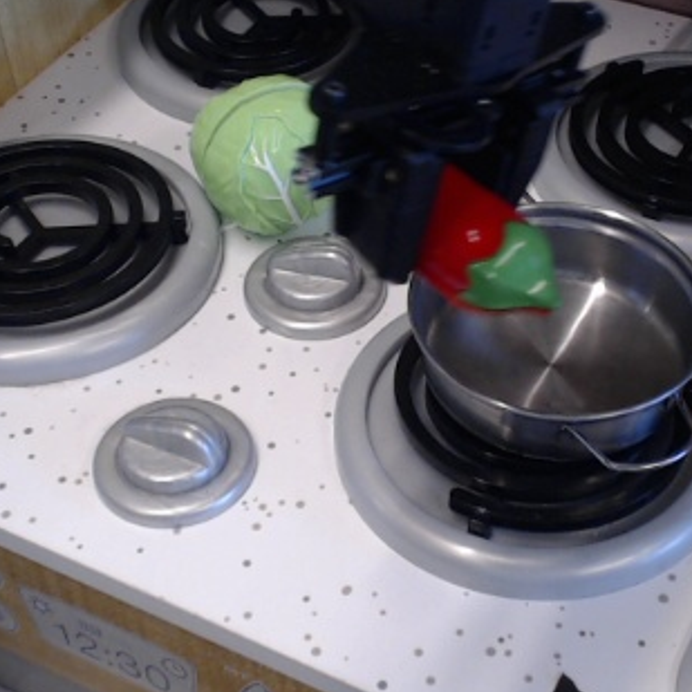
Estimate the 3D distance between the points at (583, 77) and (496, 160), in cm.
3.6
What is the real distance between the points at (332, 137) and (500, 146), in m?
0.07
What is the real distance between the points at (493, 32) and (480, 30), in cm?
0.6
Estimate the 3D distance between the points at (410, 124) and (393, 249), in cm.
3.7
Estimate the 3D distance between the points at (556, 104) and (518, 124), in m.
0.01
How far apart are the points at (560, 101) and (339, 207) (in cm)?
6.7
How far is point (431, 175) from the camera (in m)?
0.35
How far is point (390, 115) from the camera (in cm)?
34.3
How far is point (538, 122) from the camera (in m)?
0.37
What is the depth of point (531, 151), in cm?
37.9
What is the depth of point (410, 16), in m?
0.34
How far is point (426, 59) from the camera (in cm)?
34.4
